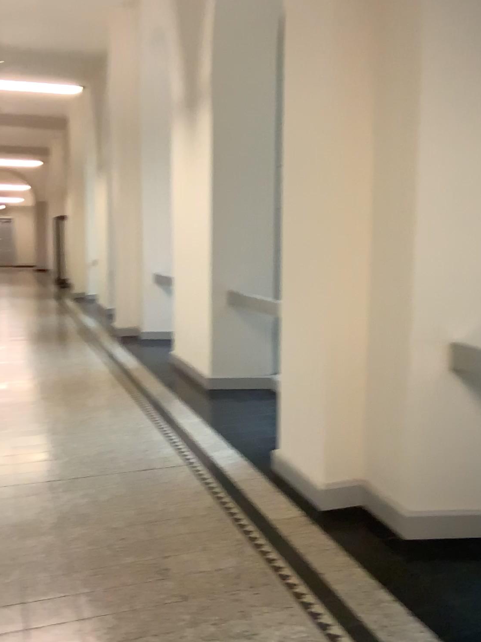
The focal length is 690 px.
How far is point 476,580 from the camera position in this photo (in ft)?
9.48

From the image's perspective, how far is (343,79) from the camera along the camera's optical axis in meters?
3.45

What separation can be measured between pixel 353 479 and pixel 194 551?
3.28 feet

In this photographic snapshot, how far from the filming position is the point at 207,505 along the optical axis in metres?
3.75

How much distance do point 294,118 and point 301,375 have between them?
4.77 ft

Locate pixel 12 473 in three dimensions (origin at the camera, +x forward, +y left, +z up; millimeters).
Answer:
(4222, 1368, -912)

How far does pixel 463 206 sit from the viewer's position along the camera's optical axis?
10.5 ft

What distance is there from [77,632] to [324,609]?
0.93 metres

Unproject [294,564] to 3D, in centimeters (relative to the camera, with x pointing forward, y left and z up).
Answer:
(306, -24, -107)

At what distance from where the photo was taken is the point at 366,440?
12.2ft

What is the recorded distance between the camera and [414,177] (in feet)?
10.5

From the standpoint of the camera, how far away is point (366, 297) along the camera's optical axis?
3614 mm

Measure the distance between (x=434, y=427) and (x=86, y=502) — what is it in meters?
1.89

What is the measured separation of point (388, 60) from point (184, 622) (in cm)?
273

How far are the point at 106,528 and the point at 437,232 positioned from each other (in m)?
2.16

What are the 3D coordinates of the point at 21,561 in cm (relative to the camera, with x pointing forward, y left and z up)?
(313, 97, -107)

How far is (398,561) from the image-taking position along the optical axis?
10.1 feet

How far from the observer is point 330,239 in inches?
141
